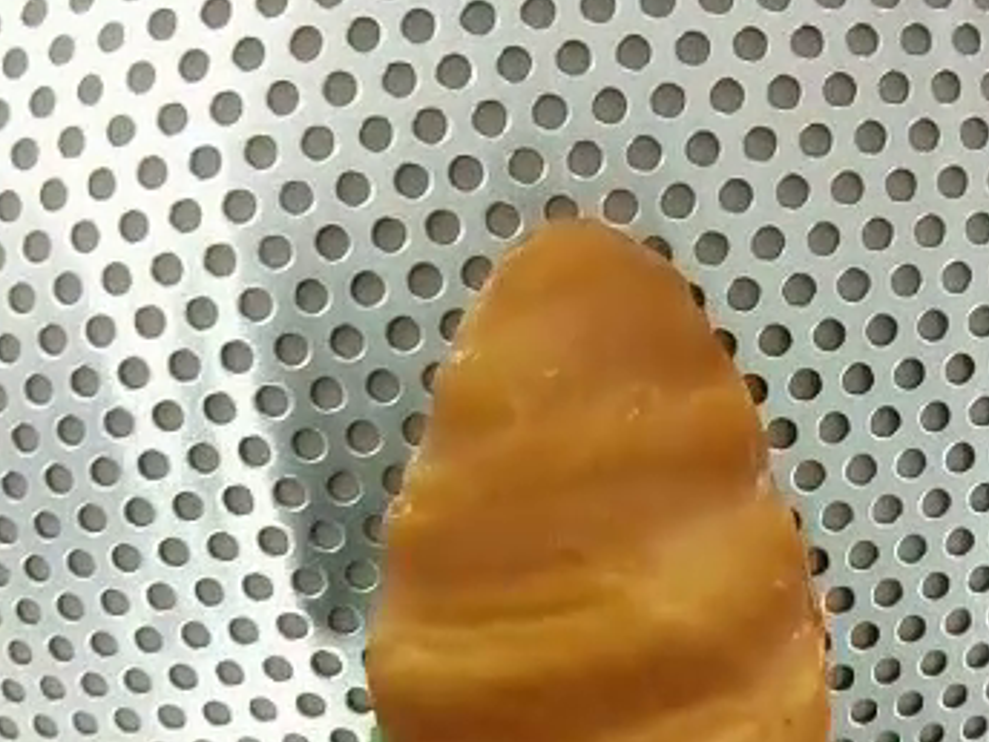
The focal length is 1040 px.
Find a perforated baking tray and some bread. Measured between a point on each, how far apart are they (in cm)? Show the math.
Perforated baking tray: pixel (130, 119), depth ≈ 13.1 cm
Bread: pixel (599, 657), depth ≈ 10.7 cm
Offset across the image ≈ 9.6 cm
Depth offset = 13.1 − 10.7 = 2.4 cm
Total distance = √(offset across the image² + depth offset²) = √(9.6² + 2.4²) = 9.9 cm
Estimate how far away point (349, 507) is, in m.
0.150
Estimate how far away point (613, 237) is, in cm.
11.3
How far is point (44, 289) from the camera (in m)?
0.136
